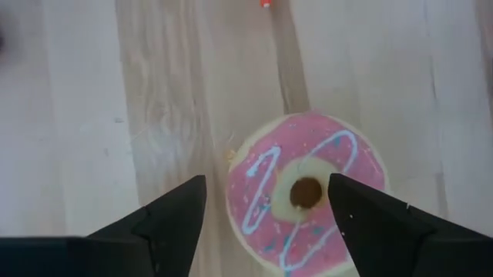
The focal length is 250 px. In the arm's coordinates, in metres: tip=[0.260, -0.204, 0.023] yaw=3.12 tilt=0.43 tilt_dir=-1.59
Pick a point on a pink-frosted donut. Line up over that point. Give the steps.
Pink-frosted donut: pixel (307, 195)
Where the gripper would land: (270, 183)
Gap right in the image ~ 0.018 m
Gap up in the image ~ -0.007 m
Image right, in the arm's axes = (cos(yaw), sin(yaw)) = (cos(3.12), sin(3.12)) = (-1.000, 0.022)
Image up, in the arm's axes = (-sin(yaw), cos(yaw)) = (-0.022, -1.000)
Move = gap right * image right + gap up * image up = 0.018 * (-1.000, 0.022) + (-0.007) * (-0.022, -1.000) = (-0.018, 0.007) m
Target = tip + move = (0.260, -0.204) + (-0.018, 0.007) = (0.242, -0.197) m
Distance to move = sqrt((-0.018)**2 + 0.007**2) = 0.019 m
Lined up before moving (within 0.02 m)? 0.019 < 0.02, so yes
